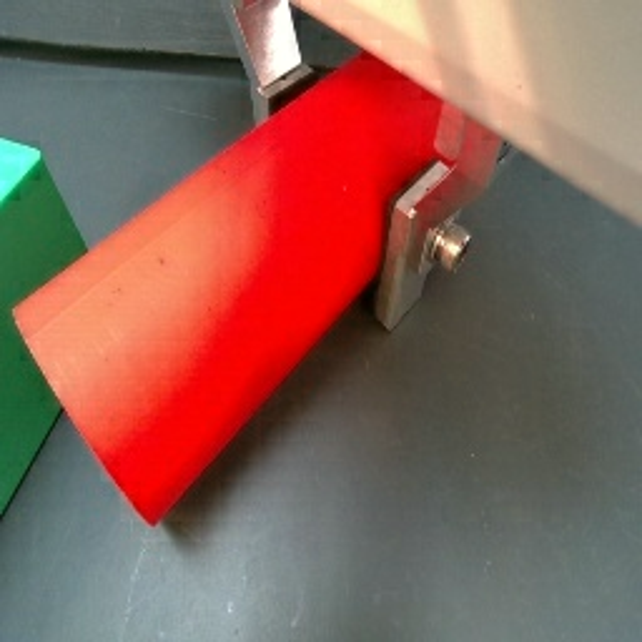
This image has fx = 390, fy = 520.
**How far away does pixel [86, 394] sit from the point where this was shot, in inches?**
Somewhere near 3.0 inches.

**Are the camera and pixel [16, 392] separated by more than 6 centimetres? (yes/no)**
yes

